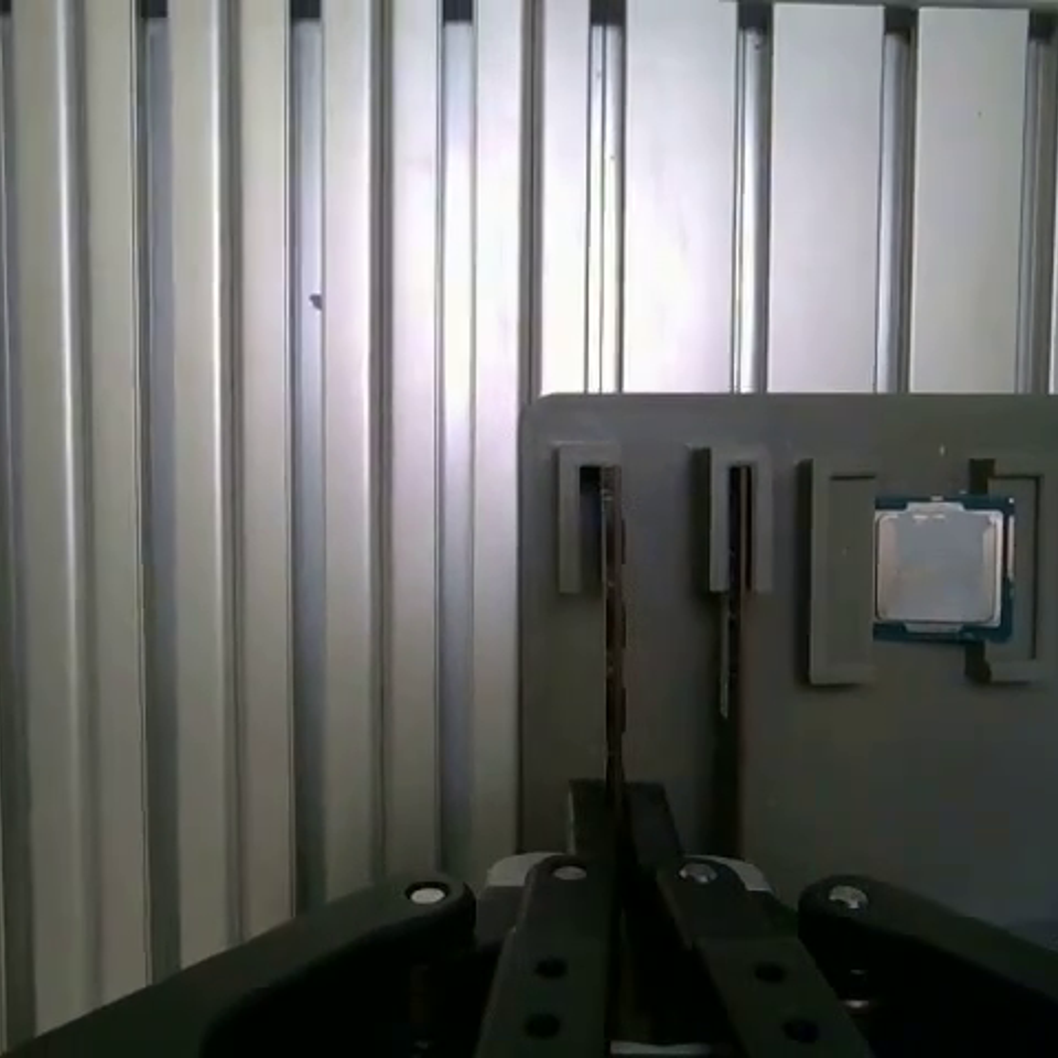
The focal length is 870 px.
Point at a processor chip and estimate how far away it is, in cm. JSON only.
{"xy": [940, 545], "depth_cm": 22.0}
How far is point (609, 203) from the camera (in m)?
0.230
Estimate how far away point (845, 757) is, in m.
0.231
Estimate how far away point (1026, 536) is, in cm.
22.1
